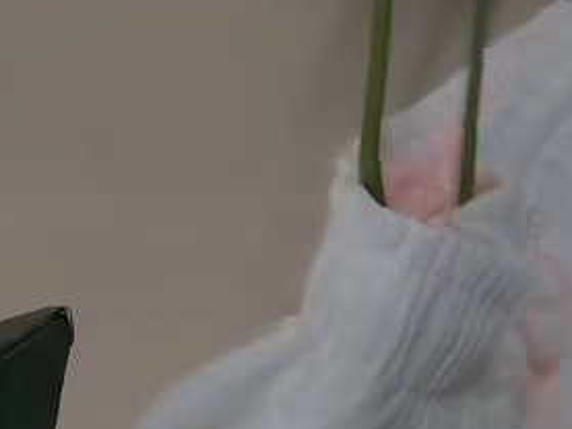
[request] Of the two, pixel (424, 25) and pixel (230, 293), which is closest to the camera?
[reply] pixel (230, 293)
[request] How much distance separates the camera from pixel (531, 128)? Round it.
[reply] 0.29m
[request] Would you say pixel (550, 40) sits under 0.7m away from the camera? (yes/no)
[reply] yes
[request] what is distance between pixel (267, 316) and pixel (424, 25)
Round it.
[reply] 0.14m
